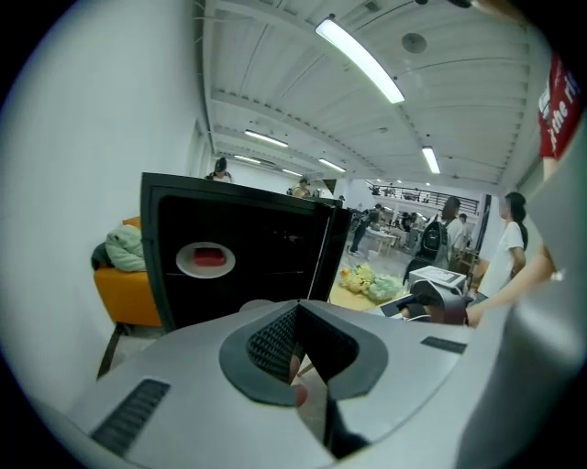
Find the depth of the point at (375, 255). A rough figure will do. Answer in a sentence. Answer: The point at (375, 255) is at a depth of 335 centimetres.
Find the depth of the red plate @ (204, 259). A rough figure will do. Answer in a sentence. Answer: The red plate @ (204, 259) is at a depth of 25 centimetres.
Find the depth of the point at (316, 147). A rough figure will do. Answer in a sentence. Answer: The point at (316, 147) is at a depth of 380 centimetres.
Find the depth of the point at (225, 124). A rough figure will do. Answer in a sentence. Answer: The point at (225, 124) is at a depth of 304 centimetres.
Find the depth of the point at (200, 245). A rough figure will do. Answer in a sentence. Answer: The point at (200, 245) is at a depth of 29 centimetres.
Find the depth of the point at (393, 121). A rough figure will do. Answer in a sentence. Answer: The point at (393, 121) is at a depth of 176 centimetres.
